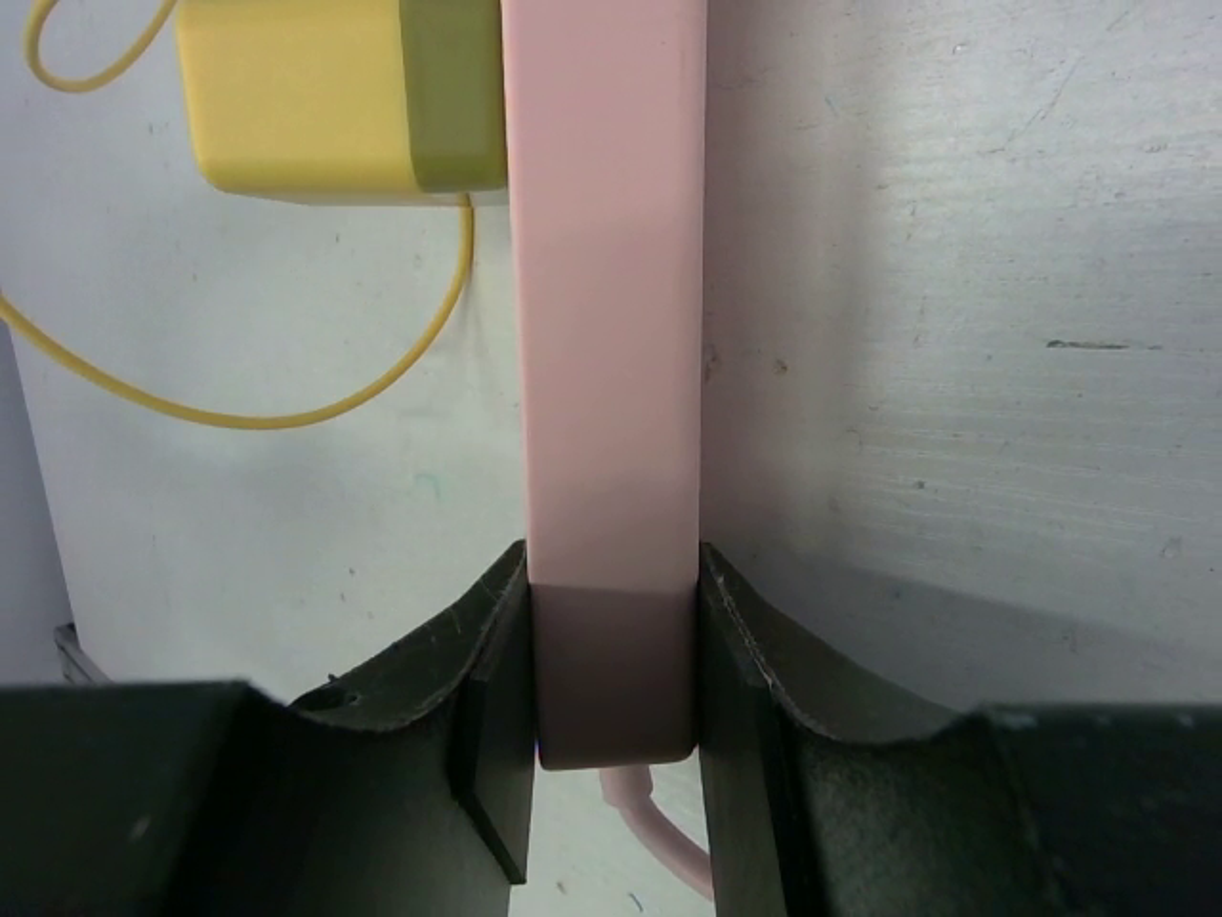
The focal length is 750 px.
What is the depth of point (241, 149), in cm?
10.4
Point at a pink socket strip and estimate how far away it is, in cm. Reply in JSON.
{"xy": [604, 75], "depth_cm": 9.6}
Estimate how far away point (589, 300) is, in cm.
10.4
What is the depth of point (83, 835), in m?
0.031
